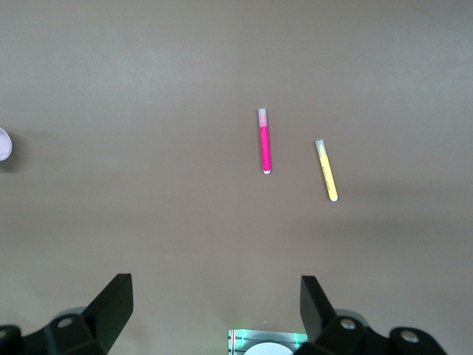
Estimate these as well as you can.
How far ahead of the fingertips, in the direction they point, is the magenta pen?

43.4 centimetres

